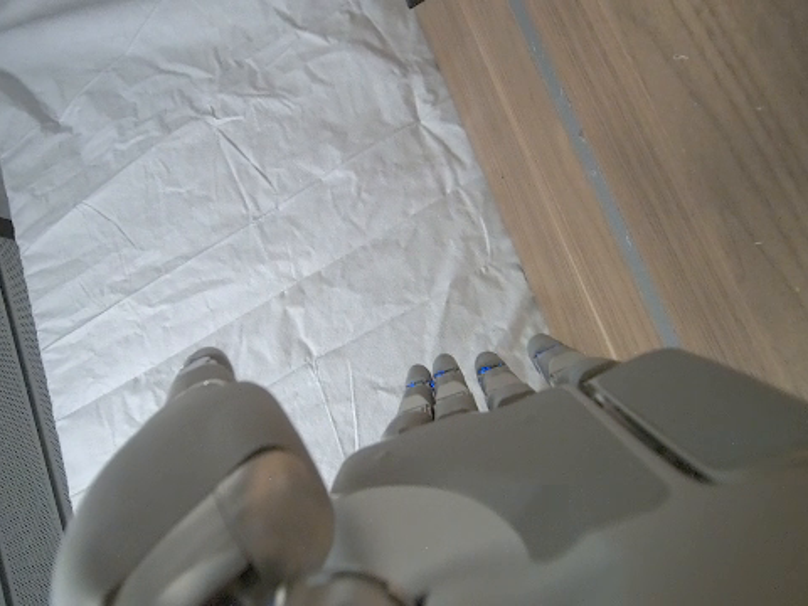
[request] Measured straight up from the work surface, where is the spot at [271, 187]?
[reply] About 12 inches.
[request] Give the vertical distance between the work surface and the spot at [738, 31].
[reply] About 0 inches.
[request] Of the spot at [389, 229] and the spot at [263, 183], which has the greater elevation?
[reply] The spot at [263, 183].
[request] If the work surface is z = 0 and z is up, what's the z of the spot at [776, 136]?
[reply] About 0 inches.
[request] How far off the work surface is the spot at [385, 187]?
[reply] About 5 inches.
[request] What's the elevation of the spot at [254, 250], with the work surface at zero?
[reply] About 14 inches.
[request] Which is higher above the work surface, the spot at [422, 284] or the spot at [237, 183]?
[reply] The spot at [237, 183].
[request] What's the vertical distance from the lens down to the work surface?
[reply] About 6 inches.
